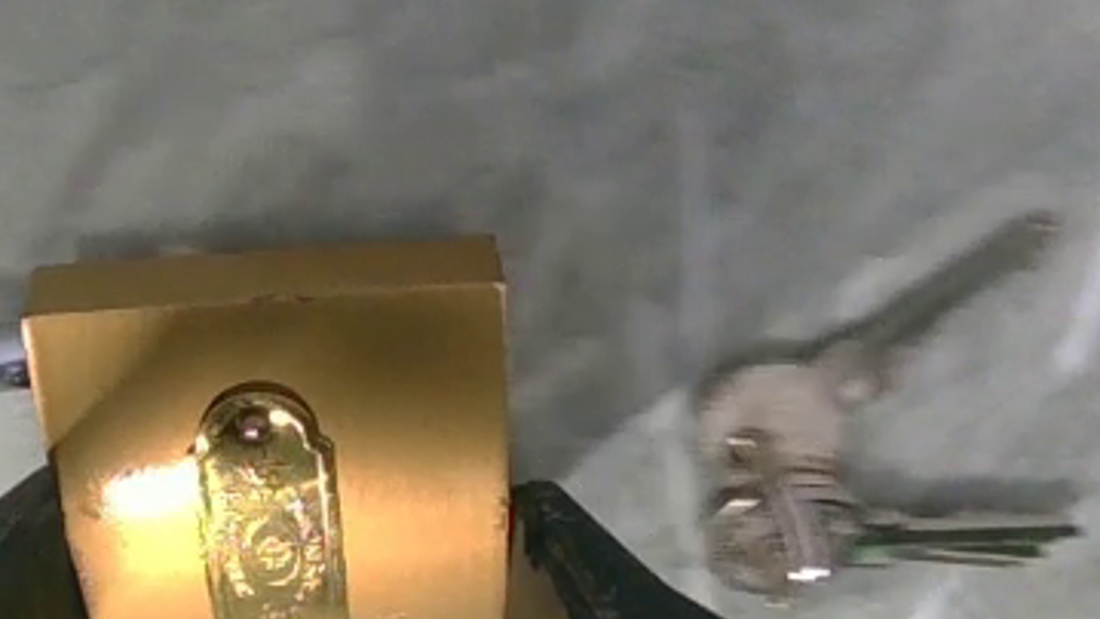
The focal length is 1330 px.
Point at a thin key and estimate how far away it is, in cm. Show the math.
Position in the image: (859, 353)
Endpoints: (833, 381), (1057, 221)
Size in pixels = √((1057 − 833)² + (381 − 221)²) = 275 px
Real size ≈ 2.8 cm
Distance from the camera = focal length × real size ÷ size in pixels = 1330 × 2.8 ÷ 275 = 13.5 cm
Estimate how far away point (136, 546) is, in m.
0.14
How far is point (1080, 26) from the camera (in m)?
0.12
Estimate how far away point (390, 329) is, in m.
0.13
